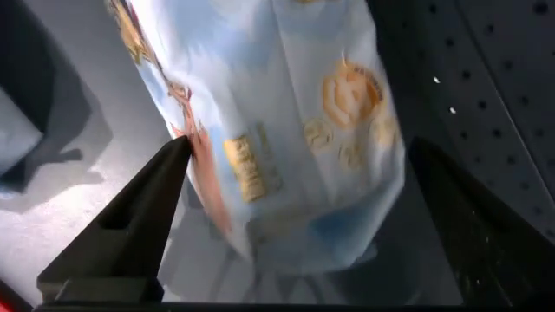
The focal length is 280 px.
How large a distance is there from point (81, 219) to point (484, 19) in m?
0.245

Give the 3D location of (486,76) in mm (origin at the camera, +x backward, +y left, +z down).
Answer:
(-177, -130, -49)

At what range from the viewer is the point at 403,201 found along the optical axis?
0.221 m

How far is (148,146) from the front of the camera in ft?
0.535

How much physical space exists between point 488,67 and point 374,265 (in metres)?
0.155

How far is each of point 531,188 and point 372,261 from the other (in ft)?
0.407

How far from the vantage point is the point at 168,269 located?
169 millimetres

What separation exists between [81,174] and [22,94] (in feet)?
0.161

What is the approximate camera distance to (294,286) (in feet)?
0.647

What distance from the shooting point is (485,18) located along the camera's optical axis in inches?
6.13

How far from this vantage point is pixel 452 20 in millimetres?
168

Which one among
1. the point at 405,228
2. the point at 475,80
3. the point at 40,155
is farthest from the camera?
the point at 405,228

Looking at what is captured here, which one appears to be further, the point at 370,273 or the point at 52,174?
the point at 370,273

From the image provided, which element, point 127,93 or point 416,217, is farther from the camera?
point 416,217

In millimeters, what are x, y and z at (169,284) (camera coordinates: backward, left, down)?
(-169, 64, 76)

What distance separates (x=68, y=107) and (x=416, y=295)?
278 mm

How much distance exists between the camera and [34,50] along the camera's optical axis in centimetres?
14.5

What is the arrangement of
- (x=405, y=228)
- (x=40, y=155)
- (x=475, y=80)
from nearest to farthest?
(x=40, y=155) → (x=475, y=80) → (x=405, y=228)

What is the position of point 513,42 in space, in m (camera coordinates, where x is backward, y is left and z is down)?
(-0.158, -0.131, -0.063)

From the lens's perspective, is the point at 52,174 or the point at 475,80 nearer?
the point at 52,174

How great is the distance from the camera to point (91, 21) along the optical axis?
14.9 cm

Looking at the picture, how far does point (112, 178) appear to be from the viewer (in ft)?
0.517

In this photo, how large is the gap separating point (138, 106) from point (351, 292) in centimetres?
19.4
